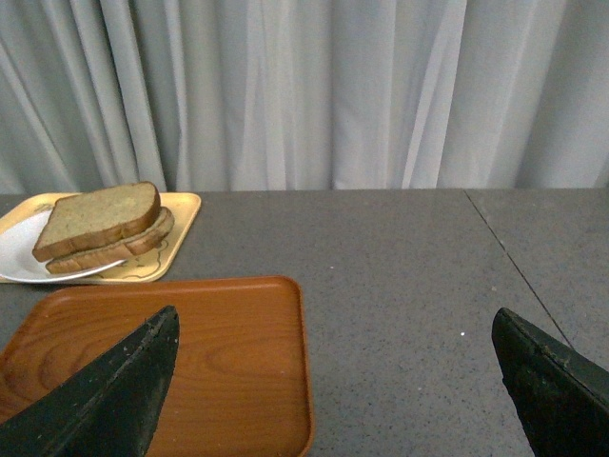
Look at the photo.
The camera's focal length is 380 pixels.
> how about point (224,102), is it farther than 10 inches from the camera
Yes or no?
yes
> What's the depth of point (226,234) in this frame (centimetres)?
Point (226,234) sits about 57.8 centimetres away.
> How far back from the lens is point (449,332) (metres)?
Around 0.408 metres.
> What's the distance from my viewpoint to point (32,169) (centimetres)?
The depth is 68.8 centimetres.
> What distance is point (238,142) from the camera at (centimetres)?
That's 62.9 centimetres.
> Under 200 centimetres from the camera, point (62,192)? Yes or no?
yes
